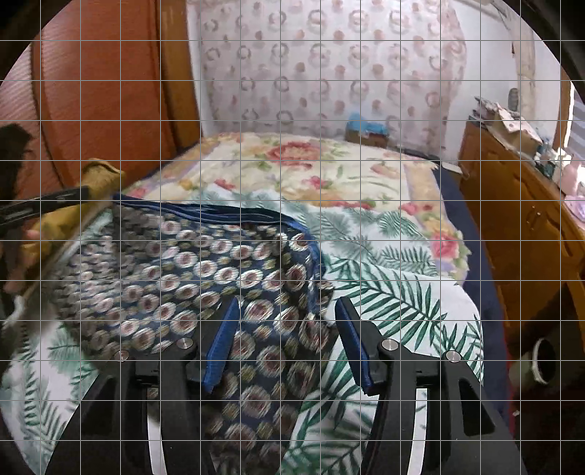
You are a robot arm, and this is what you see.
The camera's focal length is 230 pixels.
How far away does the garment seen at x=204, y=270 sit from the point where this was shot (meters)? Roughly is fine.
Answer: ~0.17 meters
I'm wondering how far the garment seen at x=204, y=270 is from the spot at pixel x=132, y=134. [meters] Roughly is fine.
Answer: ~1.09 meters
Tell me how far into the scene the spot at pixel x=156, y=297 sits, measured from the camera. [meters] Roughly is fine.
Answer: ~0.16 meters
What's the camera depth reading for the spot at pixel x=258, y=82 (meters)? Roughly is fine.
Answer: ~1.52 meters
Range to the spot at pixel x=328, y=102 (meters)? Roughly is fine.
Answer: ~1.51 meters
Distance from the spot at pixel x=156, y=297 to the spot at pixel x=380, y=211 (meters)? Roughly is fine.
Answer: ~0.68 meters
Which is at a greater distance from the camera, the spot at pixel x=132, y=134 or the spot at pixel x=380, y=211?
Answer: The spot at pixel x=132, y=134
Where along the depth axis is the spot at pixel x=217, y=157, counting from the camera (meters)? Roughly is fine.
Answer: ~1.02 meters
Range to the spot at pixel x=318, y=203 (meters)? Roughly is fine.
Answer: ~0.72 meters
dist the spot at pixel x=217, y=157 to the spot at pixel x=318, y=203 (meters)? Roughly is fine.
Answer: ~0.61 meters
